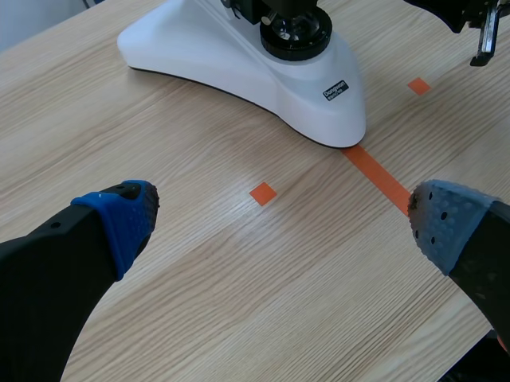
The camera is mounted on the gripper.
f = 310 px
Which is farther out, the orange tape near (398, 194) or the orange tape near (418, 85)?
orange tape near (418, 85)
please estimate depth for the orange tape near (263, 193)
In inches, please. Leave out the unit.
12.0
